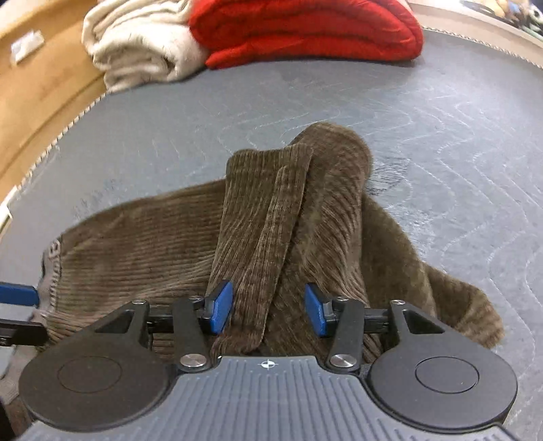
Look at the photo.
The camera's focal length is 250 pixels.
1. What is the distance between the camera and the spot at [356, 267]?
5 in
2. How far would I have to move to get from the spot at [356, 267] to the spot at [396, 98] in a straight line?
12 in
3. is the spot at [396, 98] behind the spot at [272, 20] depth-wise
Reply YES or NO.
NO
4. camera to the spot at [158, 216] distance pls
9 in
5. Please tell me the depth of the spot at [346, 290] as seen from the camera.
5 in
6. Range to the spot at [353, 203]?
6 in
